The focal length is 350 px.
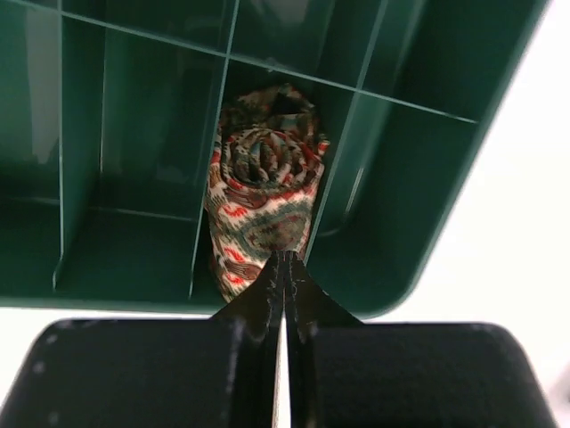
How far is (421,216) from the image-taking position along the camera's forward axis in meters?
0.20

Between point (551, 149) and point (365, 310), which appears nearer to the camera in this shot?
point (365, 310)

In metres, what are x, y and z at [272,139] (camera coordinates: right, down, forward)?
(-0.008, -0.042, 0.190)

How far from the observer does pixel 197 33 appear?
0.19m

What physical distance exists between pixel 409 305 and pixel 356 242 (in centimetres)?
11.8

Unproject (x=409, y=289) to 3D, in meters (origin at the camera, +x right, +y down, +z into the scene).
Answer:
(0.072, 0.043, 0.206)

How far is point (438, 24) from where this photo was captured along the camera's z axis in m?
0.19

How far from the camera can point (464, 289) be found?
331 millimetres

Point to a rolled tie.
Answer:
(265, 183)

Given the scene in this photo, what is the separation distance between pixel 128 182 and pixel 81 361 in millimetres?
202

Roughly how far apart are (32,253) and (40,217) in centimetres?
3.1

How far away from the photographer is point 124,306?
171mm

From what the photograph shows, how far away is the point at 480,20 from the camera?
16.8 cm

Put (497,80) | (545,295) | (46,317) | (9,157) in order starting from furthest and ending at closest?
(545,295) > (46,317) > (9,157) > (497,80)

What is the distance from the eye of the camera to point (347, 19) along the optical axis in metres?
0.18

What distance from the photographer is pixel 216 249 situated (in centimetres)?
17.4

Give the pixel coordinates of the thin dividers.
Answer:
[343,143]

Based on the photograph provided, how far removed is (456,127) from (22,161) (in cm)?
23.9

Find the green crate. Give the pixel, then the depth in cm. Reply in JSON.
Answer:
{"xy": [427, 178], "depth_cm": 19.7}

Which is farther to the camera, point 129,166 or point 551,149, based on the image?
point 551,149
